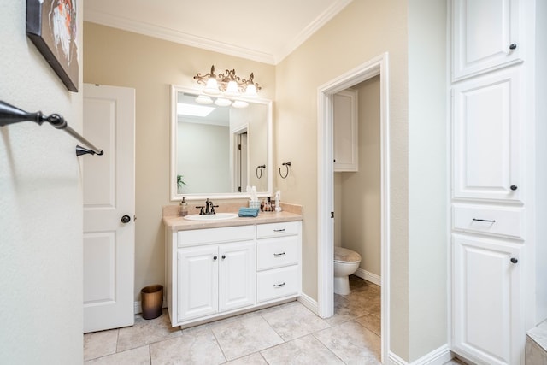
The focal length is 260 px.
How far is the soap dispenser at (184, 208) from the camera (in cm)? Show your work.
Endpoints: (183, 196), (183, 216)
True size ~ 19.0 cm
Size in pixels = 216 - 196 = 20 px
Depth = focal length * true size / size in pixels = 260 * 19.0 / 20 = 247.0 cm
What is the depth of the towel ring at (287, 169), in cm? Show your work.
Endpoints: (287, 161), (283, 178)
True size ~ 19.4 cm
Size in pixels = sqrt((287 - 283)**2 + (178 - 161)**2) = 17 px
Depth = focal length * true size / size in pixels = 260 * 19.4 / 17 = 296.7 cm
